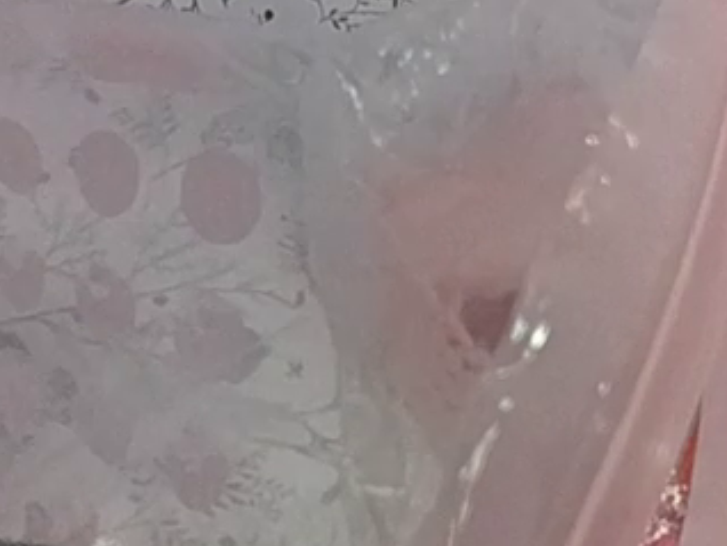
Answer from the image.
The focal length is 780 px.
distance from the surface at (44, 352) to the surface at (218, 62): 19.2 cm.
direct distance the surface at (69, 364)–the surface at (353, 154): 19.8 cm.
the surface at (181, 62) depth (from camera): 41.4 cm.
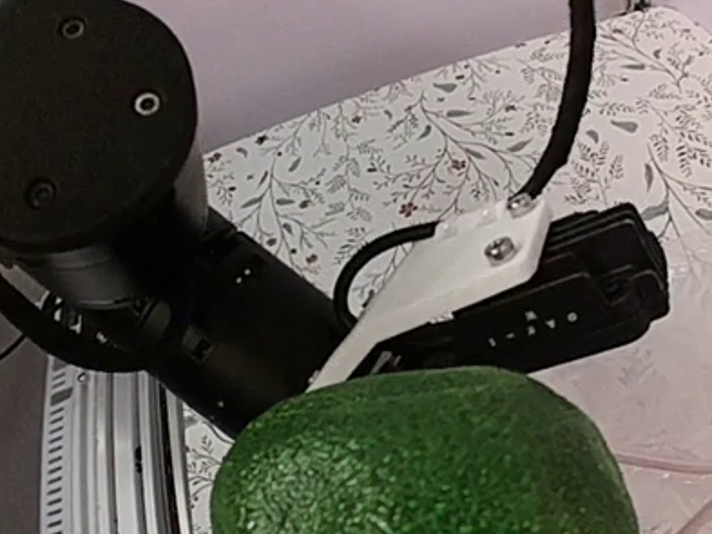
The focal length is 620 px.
distance from the surface at (267, 274) to the surface at (667, 343): 36.5 cm.
direct distance the surface at (37, 451)–the surface at (303, 484): 58.1 cm.
the surface at (557, 525) depth (from camera): 6.2 cm.
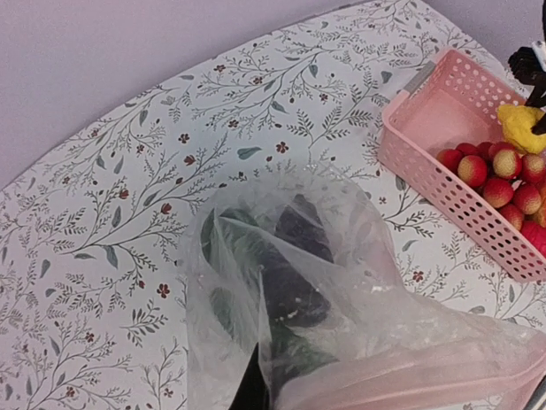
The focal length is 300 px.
distance from the surface at (173, 41) to the surface at (411, 34): 43.6 cm.
direct distance the surface at (384, 190)–the surface at (105, 128): 43.8 cm.
the surface at (105, 128) depth (from camera): 43.8 cm.
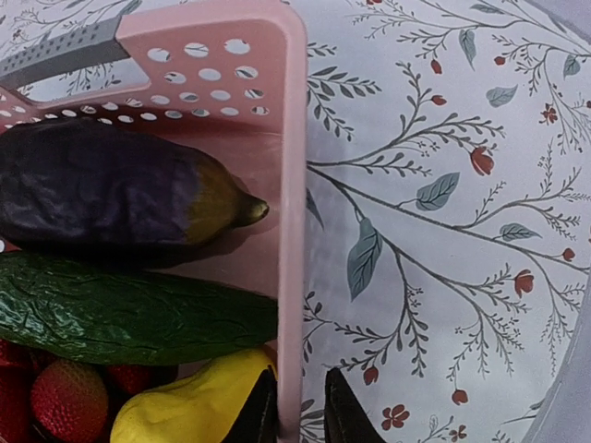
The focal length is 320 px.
distance from the surface at (508, 38) to the surface at (420, 296): 18.8 cm.
direct distance the surface at (523, 39)–the surface at (462, 49): 6.3 cm.
the surface at (420, 296) depth (from camera): 14.9 cm.
